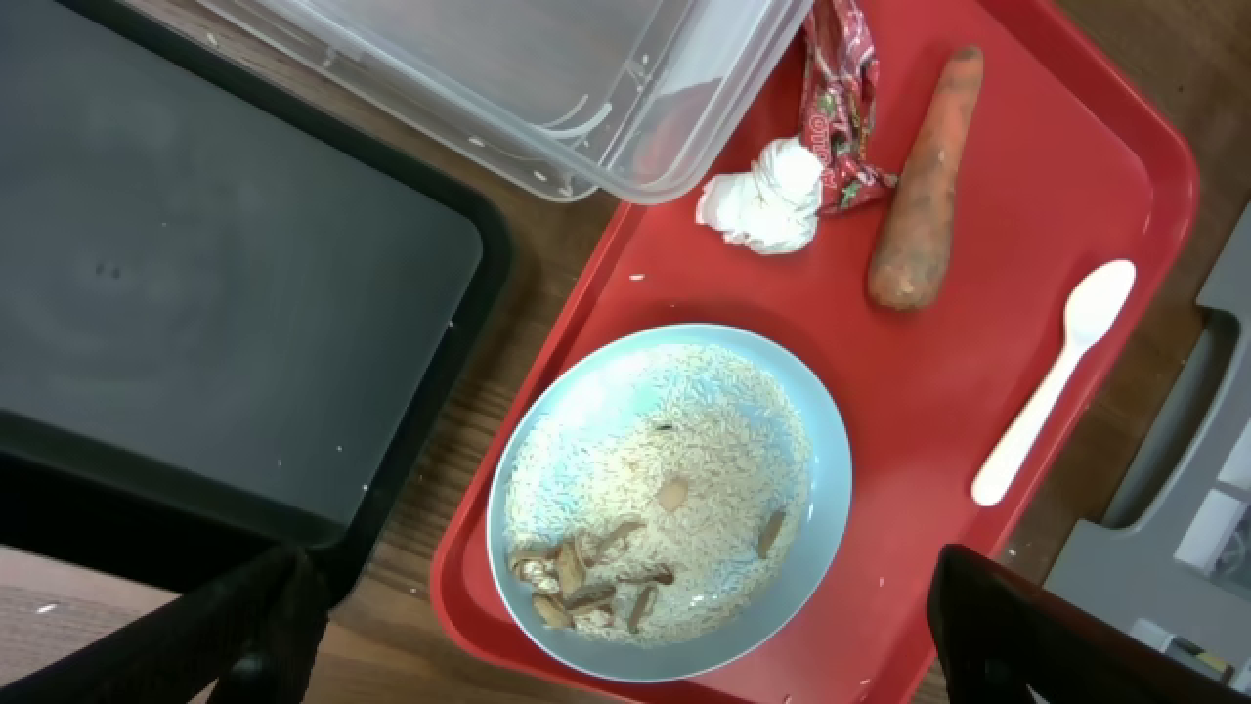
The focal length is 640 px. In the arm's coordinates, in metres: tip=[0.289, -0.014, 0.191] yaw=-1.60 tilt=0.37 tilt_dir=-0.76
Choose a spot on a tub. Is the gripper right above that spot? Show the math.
Tub: pixel (626, 98)
Spot straight below the gripper: (513, 347)
Error right in the image ≈ 0.049 m
Error up in the image ≈ 0.107 m
Image right, in the arm's axes = (cos(yaw), sin(yaw)) = (cos(-1.60), sin(-1.60)) = (-0.029, -1.000)
Image up, in the arm's axes = (-sin(yaw), cos(yaw)) = (1.000, -0.029)
Move = error right × image right + error up × image up = 0.049 × (-0.029, -1.000) + 0.107 × (1.000, -0.029) = (0.106, -0.052) m
New position = tip + move = (0.289, -0.014) + (0.106, -0.052) = (0.395, -0.066) m
Distance to move = √(0.106² + (-0.052)²) = 0.118 m
Lined up (within 0.02 m)? 0.118 ≥ 0.02, so no
